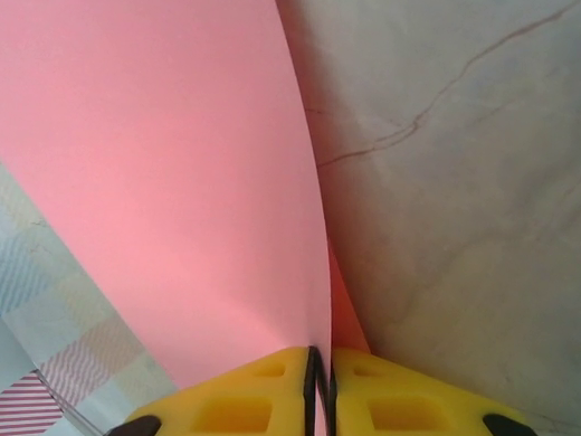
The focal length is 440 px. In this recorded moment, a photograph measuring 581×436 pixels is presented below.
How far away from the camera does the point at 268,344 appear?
0.11 meters

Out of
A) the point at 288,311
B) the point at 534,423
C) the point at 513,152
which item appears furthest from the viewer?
the point at 288,311

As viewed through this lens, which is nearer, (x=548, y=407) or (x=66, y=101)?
(x=548, y=407)

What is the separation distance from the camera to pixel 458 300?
68 mm

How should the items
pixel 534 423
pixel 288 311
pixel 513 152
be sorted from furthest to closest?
pixel 288 311, pixel 534 423, pixel 513 152

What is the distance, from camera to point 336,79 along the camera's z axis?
0.204 ft

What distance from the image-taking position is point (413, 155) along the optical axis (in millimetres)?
60

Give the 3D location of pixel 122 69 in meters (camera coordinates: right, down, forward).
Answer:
(-0.034, -0.030, 0.088)

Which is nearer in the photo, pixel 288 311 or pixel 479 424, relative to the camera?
pixel 479 424

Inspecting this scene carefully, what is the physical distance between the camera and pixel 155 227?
0.372 feet

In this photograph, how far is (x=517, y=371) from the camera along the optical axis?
6.8cm

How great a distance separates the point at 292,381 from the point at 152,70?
6.1cm

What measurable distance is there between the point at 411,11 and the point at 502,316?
0.04 metres

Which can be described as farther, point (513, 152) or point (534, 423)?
point (534, 423)

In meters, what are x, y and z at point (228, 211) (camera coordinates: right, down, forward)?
(-0.013, -0.001, 0.092)

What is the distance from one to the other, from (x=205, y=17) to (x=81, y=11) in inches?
1.31

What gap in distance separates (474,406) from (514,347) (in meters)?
0.01

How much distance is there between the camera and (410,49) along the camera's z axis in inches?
2.08

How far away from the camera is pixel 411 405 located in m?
0.07

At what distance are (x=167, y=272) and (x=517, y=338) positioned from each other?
3.58 inches

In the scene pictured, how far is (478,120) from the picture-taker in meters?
0.05

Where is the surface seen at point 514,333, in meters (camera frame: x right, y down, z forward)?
(0.034, 0.017, 0.065)

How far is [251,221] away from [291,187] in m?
0.01
